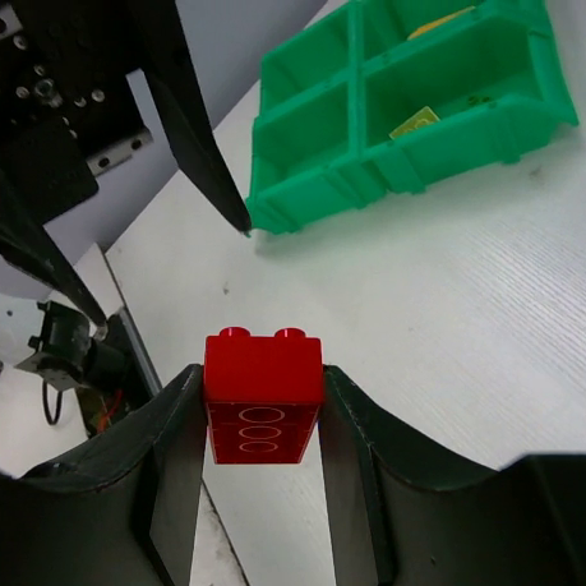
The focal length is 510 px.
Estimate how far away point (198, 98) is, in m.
0.224
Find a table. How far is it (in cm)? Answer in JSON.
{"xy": [522, 319], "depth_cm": 40.4}
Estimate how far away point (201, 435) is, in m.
0.127
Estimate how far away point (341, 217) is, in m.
0.565
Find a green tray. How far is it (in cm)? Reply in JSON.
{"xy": [420, 151], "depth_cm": 46.4}
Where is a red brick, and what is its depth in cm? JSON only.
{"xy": [263, 419], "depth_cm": 14.2}
